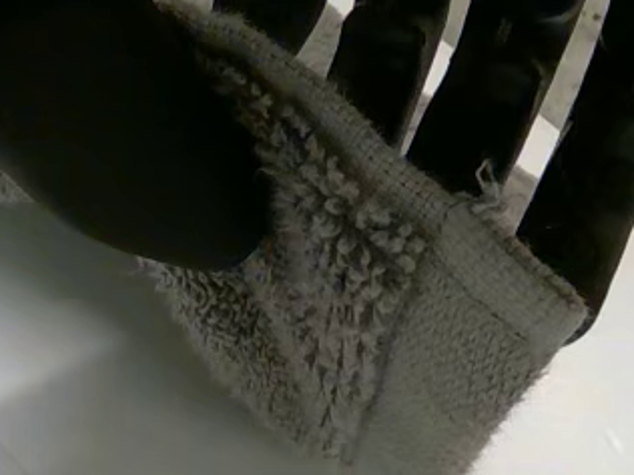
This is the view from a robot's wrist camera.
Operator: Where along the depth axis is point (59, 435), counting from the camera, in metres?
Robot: Point (59, 435) sits about 0.157 metres away.
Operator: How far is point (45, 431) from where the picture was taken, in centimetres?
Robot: Point (45, 431) sits about 15.6 centimetres away.
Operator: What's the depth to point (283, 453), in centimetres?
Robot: Maybe 18.6 centimetres.
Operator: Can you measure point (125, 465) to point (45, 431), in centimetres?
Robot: About 1.8 centimetres, straight-line.
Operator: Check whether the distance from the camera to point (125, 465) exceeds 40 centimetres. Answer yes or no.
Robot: No
